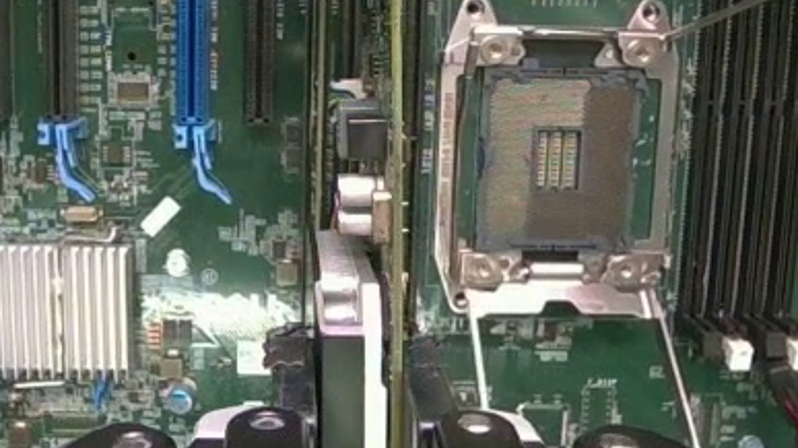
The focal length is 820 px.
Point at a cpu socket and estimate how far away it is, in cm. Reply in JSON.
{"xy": [553, 116], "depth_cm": 25.7}
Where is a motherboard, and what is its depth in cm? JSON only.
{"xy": [141, 81], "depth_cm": 25.4}
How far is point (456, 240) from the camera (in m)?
0.26
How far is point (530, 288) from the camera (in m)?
0.26
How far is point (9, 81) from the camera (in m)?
0.25
